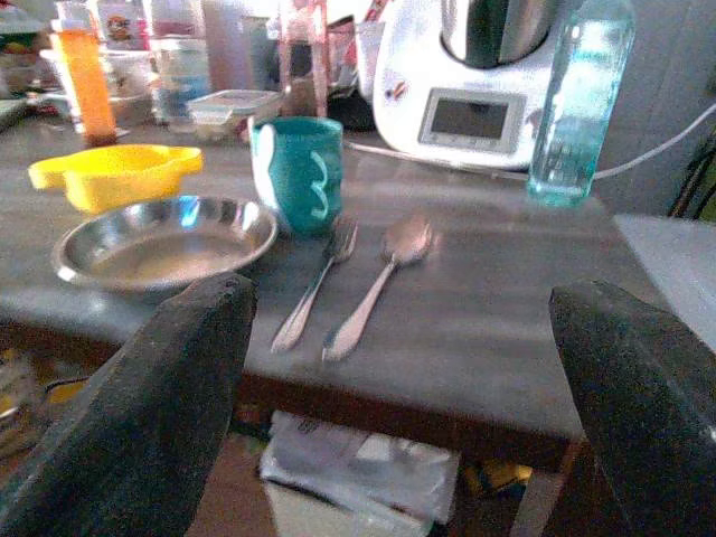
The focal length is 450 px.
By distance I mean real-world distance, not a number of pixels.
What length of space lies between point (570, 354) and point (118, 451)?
0.273ft

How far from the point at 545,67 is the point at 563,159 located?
179 mm

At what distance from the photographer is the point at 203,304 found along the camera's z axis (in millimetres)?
79

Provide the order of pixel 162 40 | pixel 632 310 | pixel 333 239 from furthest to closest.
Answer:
pixel 162 40 > pixel 333 239 > pixel 632 310

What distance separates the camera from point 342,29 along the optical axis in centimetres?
76.4

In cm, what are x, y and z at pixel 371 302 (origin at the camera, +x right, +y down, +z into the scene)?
(1.1, 2.9, 32.0)

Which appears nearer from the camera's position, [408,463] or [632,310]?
[632,310]

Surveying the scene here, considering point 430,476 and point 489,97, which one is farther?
point 430,476

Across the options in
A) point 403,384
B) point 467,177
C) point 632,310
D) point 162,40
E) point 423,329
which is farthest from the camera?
point 162,40

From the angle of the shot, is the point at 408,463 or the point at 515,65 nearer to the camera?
the point at 515,65

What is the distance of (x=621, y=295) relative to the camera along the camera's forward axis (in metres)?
0.086

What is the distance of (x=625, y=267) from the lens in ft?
1.261

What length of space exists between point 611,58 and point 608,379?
1.475ft

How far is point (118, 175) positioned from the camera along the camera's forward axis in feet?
1.264

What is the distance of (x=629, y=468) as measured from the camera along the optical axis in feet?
0.240

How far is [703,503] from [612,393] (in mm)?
21

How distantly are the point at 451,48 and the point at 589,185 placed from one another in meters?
0.277

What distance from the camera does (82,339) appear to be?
31.2cm

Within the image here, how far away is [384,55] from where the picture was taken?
2.102ft

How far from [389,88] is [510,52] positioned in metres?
0.164

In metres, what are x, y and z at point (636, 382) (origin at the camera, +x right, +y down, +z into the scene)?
(0.044, 0.019, 0.070)

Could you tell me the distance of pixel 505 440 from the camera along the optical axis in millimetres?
253

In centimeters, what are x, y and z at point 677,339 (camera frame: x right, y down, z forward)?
(5.1, 1.2, 7.0)
